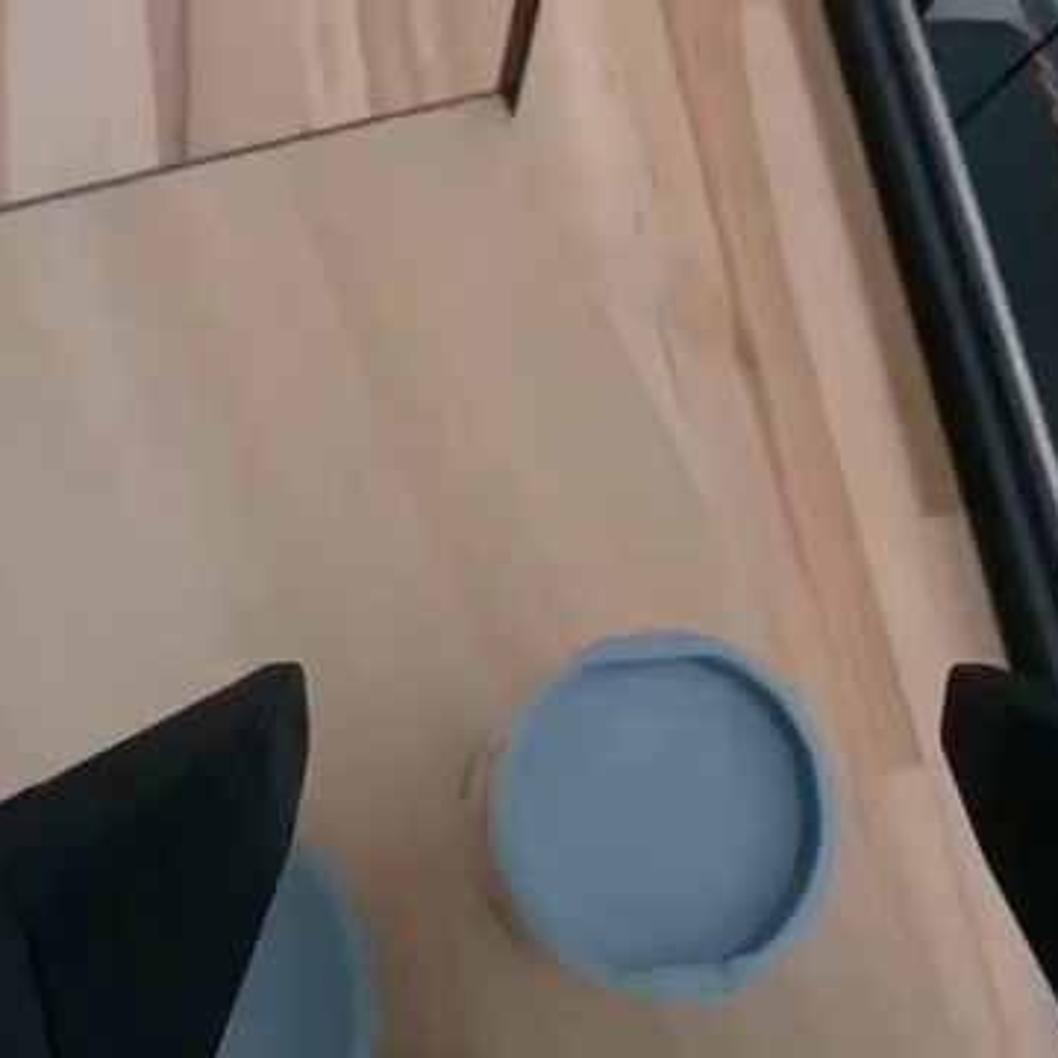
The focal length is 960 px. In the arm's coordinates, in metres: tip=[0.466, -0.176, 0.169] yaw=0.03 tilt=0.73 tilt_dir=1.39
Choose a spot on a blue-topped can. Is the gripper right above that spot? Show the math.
Blue-topped can: at (653, 809)
Where the gripper would land: (540, 765)
Offset right in the image ≈ 0.023 m
Offset up in the image ≈ -0.007 m
Image right, in the arm's axes = (cos(yaw), sin(yaw)) = (cos(0.03), sin(0.03)) = (1.000, 0.030)
Image up, in the arm's axes = (-sin(yaw), cos(yaw)) = (-0.030, 1.000)
Move = offset right × image right + offset up × image up = 0.023 × (1.000, 0.030) + (-0.007) × (-0.030, 1.000) = (0.023, -0.006) m
Target = tip + move = (0.466, -0.176) + (0.023, -0.006) = (0.489, -0.182) m
Length of the move = √(0.023² + (-0.006)²) = 0.024 m
Lined up (within 0.02 m)? 0.024 ≥ 0.02, so no
